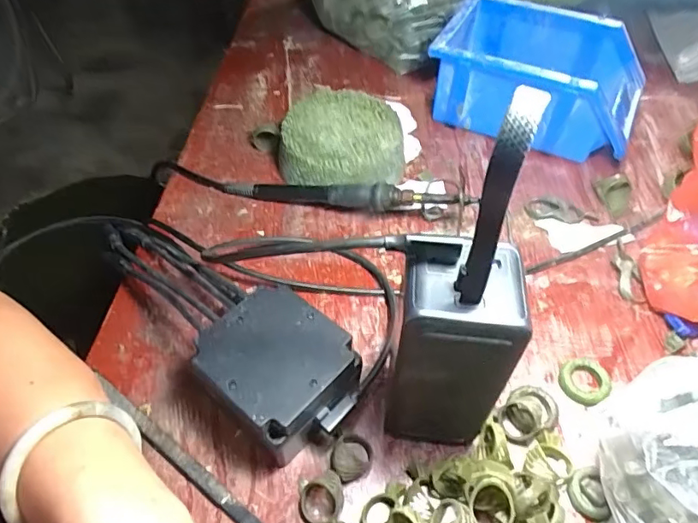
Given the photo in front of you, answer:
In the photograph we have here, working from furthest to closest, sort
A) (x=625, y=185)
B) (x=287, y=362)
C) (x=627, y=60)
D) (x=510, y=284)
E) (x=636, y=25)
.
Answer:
(x=636, y=25) > (x=627, y=60) > (x=625, y=185) > (x=287, y=362) > (x=510, y=284)

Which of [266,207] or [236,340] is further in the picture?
[266,207]

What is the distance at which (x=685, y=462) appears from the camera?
9.74 inches

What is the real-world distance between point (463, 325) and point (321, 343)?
4.24 inches

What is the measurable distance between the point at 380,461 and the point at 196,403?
12.1 cm

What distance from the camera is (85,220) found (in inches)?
17.16

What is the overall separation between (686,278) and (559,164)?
175 mm

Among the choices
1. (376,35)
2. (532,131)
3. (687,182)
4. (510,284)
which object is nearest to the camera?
(532,131)

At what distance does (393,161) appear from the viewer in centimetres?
44.0

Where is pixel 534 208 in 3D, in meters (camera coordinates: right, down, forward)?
(0.155, -0.045, 0.448)

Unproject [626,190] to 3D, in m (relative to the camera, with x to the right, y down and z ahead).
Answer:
(0.239, -0.061, 0.464)

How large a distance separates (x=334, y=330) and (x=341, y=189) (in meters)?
0.15

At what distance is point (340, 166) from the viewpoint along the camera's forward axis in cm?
42.5

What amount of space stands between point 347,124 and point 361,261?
127 mm

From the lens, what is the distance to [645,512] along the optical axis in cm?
25.2

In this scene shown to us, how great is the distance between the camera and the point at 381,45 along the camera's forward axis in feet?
1.93

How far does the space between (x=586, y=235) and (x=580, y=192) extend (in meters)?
0.07

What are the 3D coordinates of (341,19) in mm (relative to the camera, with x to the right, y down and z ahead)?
(-9, -278, 601)

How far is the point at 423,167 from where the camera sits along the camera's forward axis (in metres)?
0.49

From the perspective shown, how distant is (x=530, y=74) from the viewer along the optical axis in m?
0.45

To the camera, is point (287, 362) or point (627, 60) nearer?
point (287, 362)

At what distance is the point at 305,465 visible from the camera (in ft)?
1.01

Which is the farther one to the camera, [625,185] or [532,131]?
[625,185]
